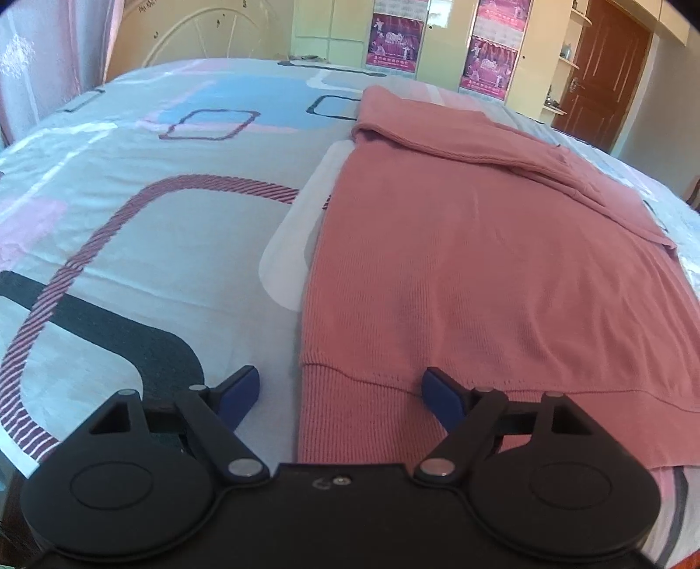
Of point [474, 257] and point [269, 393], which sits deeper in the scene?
point [474, 257]

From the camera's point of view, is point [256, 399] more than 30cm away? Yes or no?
no

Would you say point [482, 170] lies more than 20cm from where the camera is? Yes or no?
yes

